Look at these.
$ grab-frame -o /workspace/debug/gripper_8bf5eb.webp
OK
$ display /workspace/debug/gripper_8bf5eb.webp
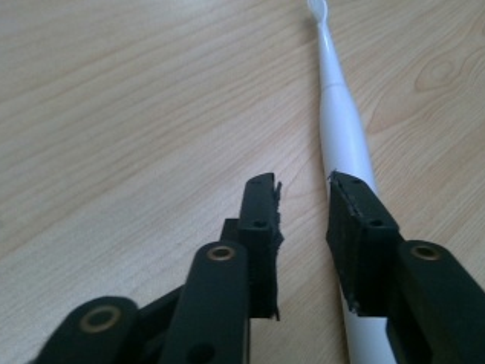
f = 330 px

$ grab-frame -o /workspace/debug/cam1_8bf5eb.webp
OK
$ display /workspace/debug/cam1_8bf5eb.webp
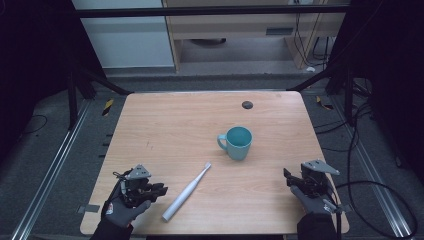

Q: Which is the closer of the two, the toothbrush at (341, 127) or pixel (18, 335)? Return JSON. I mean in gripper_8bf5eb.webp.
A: {"value": "pixel (18, 335)"}
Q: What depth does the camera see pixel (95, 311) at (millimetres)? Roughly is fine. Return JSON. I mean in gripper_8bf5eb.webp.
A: {"value_mm": 63}
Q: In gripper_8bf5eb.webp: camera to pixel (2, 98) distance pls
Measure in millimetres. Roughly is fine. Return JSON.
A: {"value_mm": 187}
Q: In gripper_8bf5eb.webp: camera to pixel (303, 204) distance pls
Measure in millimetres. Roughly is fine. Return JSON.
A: {"value_mm": 177}
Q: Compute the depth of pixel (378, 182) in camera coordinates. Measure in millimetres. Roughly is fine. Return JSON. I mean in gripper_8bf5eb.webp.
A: {"value_mm": 186}
